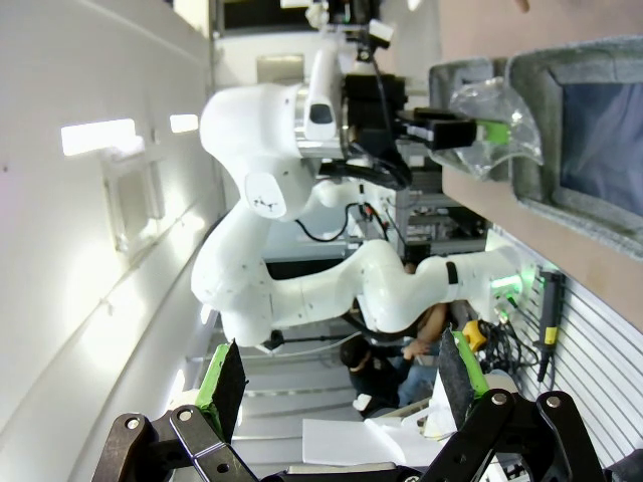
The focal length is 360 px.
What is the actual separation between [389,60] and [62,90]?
1.92 m

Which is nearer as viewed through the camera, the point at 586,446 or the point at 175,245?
the point at 586,446

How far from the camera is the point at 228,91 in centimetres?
39.4

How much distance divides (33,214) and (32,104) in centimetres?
60.6

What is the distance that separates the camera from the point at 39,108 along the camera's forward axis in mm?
1492

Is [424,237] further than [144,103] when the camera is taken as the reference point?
No

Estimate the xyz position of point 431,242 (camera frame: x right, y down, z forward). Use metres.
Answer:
(0.630, -0.056, 2.017)

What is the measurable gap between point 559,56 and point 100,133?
2682mm

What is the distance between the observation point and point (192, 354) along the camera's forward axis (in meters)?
3.59

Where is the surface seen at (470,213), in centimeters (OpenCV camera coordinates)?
(95.1, -24.6, 218.4)

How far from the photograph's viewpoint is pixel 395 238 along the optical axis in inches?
79.28

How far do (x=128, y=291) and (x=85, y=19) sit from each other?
2024 millimetres

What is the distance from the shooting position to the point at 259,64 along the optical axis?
5.33 metres

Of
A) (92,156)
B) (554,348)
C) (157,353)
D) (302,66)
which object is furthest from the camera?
(302,66)

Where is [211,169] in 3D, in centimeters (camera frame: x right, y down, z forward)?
(-157.0, -120.3, 508.1)

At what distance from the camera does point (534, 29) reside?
44.8 centimetres

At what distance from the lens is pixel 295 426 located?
3735 mm

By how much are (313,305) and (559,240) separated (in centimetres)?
50.0

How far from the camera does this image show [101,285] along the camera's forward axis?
2.10 meters

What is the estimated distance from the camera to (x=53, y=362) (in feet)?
4.90

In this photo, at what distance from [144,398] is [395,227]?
2.20 metres

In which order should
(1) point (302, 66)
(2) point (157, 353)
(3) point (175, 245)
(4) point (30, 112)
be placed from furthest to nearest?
(1) point (302, 66)
(3) point (175, 245)
(2) point (157, 353)
(4) point (30, 112)

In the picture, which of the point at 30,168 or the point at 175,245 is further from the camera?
the point at 175,245
